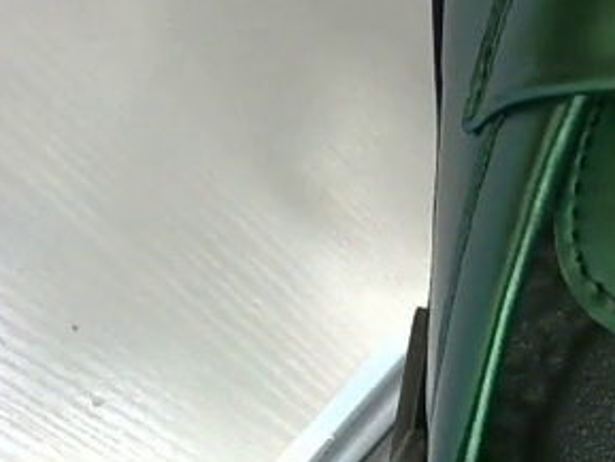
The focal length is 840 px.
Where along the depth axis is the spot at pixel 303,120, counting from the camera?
approx. 12.3 in
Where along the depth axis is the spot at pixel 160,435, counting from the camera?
approx. 12.6 in
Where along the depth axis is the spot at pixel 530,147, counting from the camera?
approx. 3.5 in
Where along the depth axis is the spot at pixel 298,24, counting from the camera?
approx. 12.1 in
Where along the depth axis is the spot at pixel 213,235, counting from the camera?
approx. 12.3 in
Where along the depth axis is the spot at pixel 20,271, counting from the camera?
approx. 11.8 in
